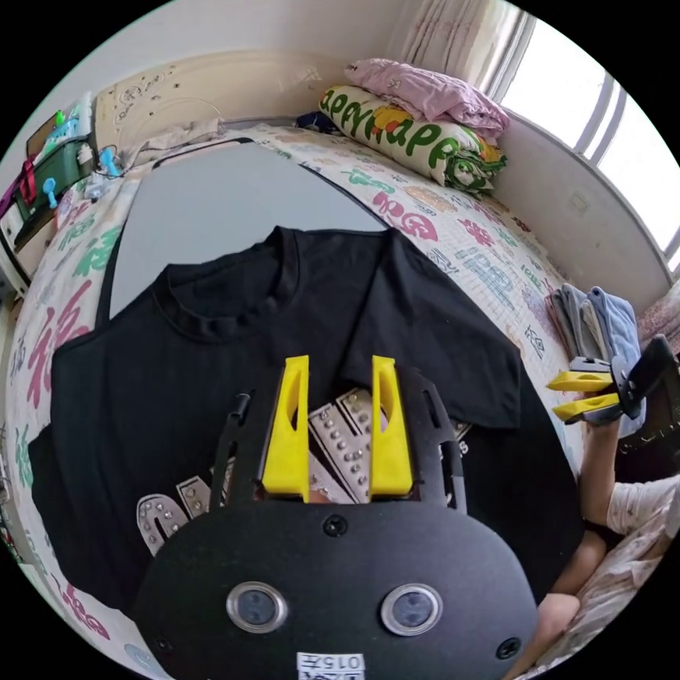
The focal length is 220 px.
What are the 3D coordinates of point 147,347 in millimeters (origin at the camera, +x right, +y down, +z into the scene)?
(-223, 5, 195)

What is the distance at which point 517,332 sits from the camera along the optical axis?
13.96 inches

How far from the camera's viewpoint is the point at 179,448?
0.156 meters

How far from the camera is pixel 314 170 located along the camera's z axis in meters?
0.556

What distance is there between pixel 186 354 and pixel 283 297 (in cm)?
12.9

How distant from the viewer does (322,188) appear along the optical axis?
453mm

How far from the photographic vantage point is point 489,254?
0.513 metres

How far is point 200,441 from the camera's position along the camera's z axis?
0.164 m

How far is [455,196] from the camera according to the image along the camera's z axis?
777 mm

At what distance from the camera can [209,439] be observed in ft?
0.548

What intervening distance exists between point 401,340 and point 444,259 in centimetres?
27.2

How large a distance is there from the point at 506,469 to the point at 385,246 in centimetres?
37.3

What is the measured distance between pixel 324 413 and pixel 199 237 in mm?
346

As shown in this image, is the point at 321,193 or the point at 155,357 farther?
the point at 321,193

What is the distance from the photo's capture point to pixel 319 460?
0.578ft

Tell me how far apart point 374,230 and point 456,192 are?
86.5cm

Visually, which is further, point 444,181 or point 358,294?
point 444,181

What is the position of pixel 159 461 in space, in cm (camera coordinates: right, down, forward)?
(-17.3, 11.2, 14.4)

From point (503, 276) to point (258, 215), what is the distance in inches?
23.22

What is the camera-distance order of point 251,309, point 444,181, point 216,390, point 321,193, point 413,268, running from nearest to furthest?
point 216,390, point 251,309, point 413,268, point 321,193, point 444,181

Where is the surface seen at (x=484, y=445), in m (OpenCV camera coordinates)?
(0.172, 0.124, 0.206)

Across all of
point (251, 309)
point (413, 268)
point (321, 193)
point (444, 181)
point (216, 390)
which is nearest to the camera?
point (216, 390)
